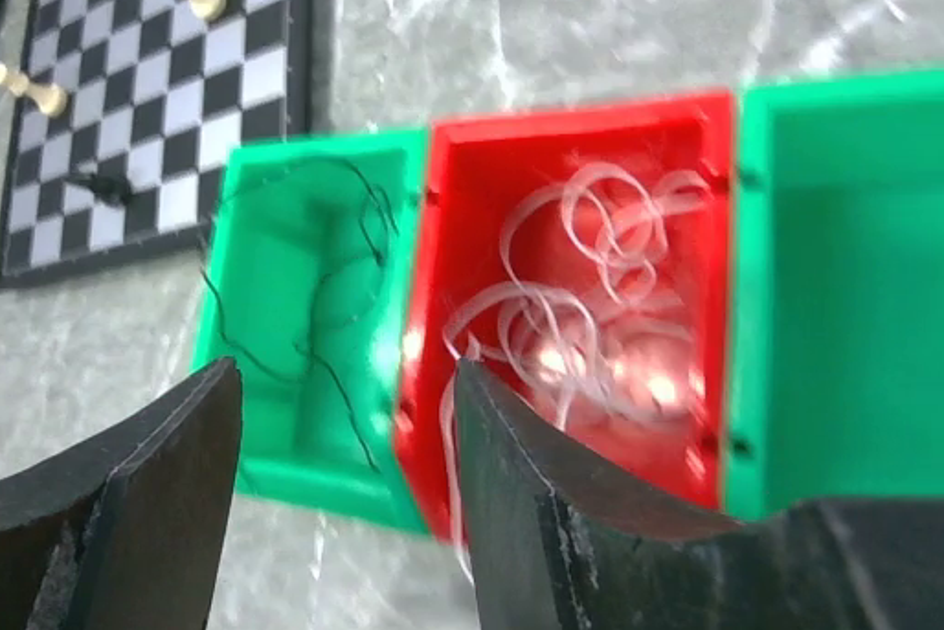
**Should a rope on the chessboard at column 168, row 87 be pulled leftwards to centre it in the frame?**
No

**If the adjoining green tray at column 298, row 225 were slid sideways to the nearer side edge of the photo, which edge would it reach, left or right?**
Left

